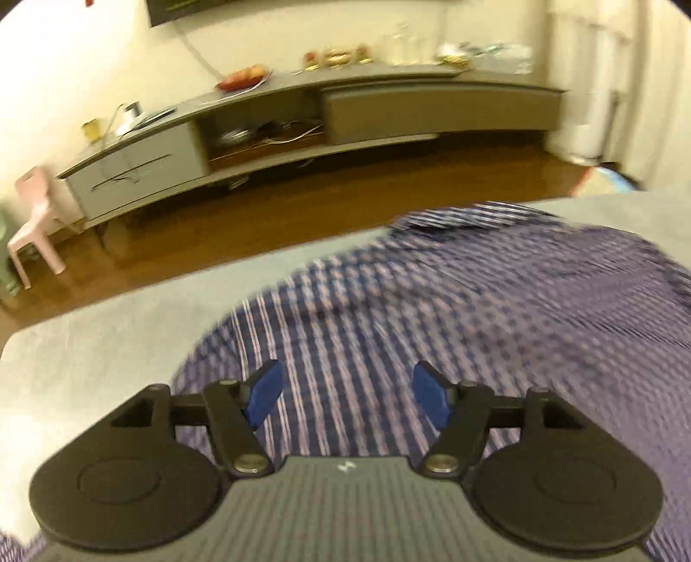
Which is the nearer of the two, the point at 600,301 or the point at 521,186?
the point at 600,301

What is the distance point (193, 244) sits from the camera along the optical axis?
3.470 feet

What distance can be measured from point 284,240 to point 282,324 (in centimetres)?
80.8

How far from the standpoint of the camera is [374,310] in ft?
0.78

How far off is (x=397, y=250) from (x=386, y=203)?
0.85 meters

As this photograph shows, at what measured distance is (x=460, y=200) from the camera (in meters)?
1.06

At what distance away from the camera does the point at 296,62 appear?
1.08m

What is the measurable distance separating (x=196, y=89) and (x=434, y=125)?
39.77 inches

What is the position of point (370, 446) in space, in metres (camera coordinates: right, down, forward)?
(0.014, 0.090, 0.176)

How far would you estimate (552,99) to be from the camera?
103.5 cm

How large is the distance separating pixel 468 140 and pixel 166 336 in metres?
1.57

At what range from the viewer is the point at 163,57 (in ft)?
2.95

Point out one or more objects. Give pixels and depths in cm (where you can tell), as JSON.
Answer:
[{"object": "long low grey TV cabinet", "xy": [388, 113], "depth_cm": 104.2}, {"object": "small pink chair", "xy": [34, 215]}, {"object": "blue-and-white checked shirt", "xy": [475, 311], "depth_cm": 22.6}]

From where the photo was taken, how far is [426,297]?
23.9 centimetres

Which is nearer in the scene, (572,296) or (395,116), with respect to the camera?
(572,296)

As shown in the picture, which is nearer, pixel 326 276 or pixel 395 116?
pixel 326 276

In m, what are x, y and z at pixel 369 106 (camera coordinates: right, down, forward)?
(0.083, -0.675, 1.012)

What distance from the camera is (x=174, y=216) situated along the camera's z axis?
3.961 feet
